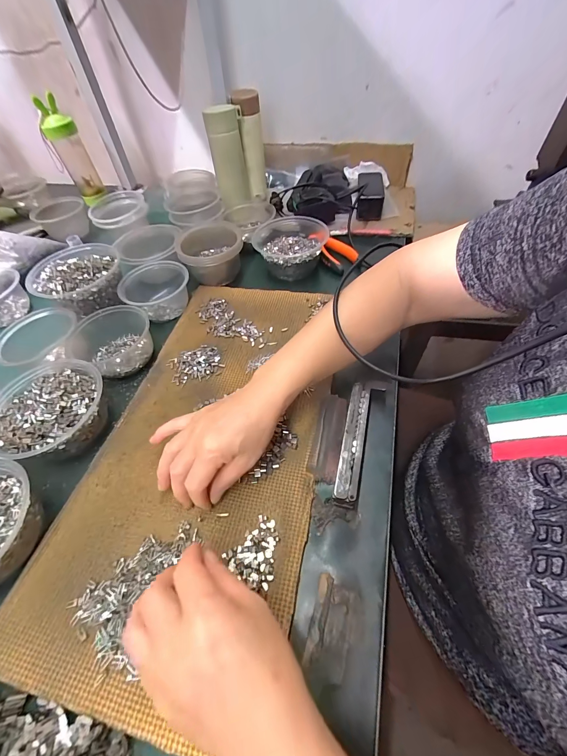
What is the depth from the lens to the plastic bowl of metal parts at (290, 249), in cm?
58.6
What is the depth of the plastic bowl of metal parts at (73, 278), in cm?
52.7
